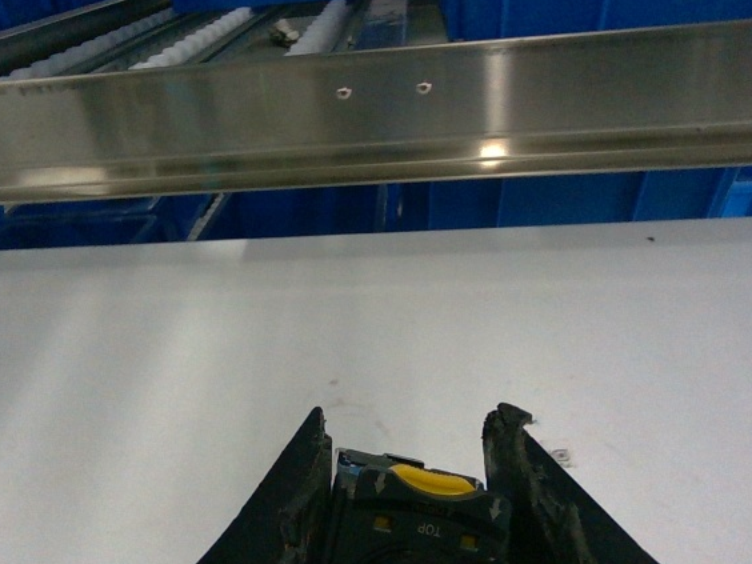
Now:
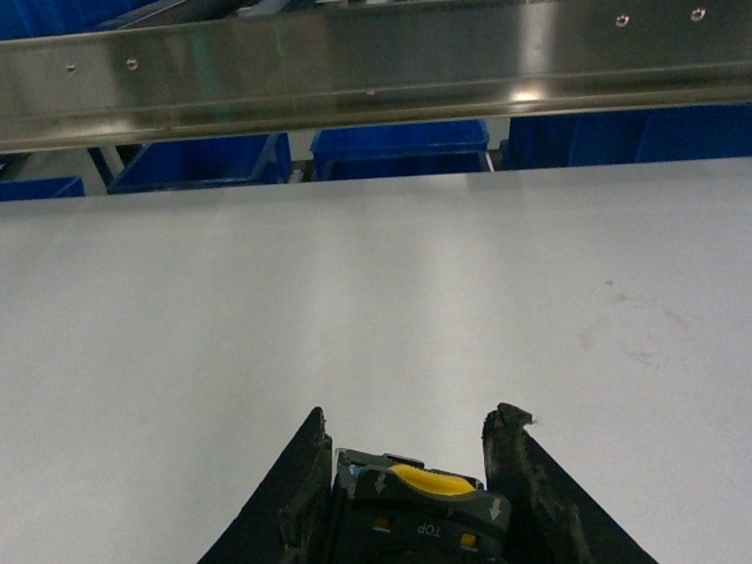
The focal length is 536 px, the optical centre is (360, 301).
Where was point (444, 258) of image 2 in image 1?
[178, 341]
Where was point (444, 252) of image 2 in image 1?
[181, 334]
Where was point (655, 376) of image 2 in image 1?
hidden
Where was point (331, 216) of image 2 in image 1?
[90, 287]
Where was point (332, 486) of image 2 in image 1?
on the gripper
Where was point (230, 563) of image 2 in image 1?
on the gripper
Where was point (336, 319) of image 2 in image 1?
[36, 414]
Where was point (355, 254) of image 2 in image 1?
[92, 334]
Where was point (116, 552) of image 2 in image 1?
out of view
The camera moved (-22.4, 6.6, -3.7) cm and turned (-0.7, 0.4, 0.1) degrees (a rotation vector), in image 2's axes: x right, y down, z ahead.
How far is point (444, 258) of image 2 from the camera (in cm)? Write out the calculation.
Match in image 1: (178, 341)
Lens distortion: small
Corrected for the turn = (178, 341) rotated by (0.7, -0.4, -0.1) degrees = (174, 335)
Disparity in x = 174 - 444 = -270 px
Pixels from centre = 174 - 360 = -186 px
Depth = (focal length × move right - pixels from centre × move ahead) / disparity = (536 × (-22.4) - (-186) × (-3.7)) / (-270) = (-12006.4 - 688.2) / (-270) = -12694.6 / (-270) = 47.0 cm
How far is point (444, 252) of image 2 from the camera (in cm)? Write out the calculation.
Match in image 1: (181, 334)
Lens distortion: small
Corrected for the turn = (181, 334) rotated by (0.7, -0.4, -0.1) degrees = (177, 328)
Disparity in x = 177 - 444 = -267 px
Pixels from centre = 177 - 360 = -183 px
Depth = (focal length × move right - pixels from centre × move ahead) / disparity = (536 × (-22.4) - (-183) × (-3.7)) / (-267) = (-12006.4 - 677.1) / (-267) = -12683.5 / (-267) = 47.5 cm
